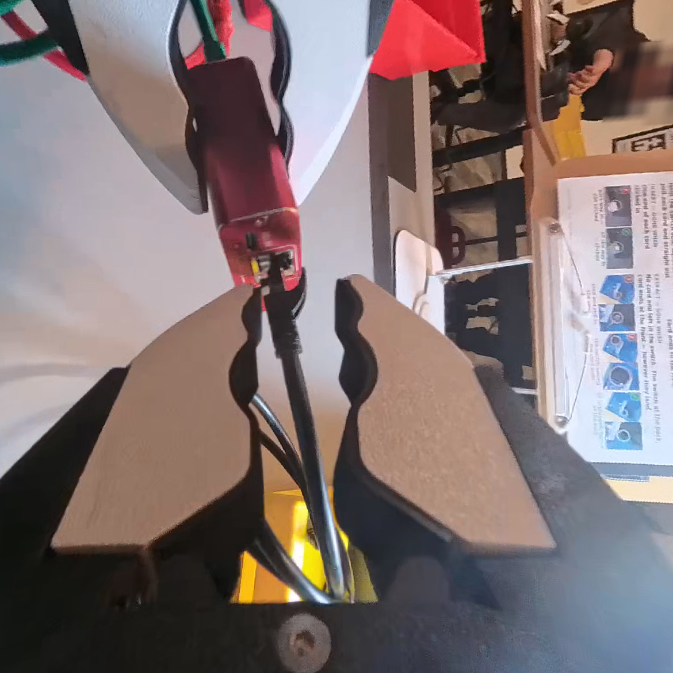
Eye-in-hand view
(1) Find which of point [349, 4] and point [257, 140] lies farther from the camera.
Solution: Point [257, 140].
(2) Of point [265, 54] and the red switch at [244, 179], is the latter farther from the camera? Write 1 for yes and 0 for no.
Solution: 0
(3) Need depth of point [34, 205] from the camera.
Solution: About 194 millimeters.
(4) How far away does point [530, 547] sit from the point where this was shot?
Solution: About 66 millimeters.
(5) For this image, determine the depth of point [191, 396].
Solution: About 86 millimeters.
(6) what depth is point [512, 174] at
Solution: About 4554 millimeters.
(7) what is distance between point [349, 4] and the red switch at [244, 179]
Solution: About 50 millimeters.
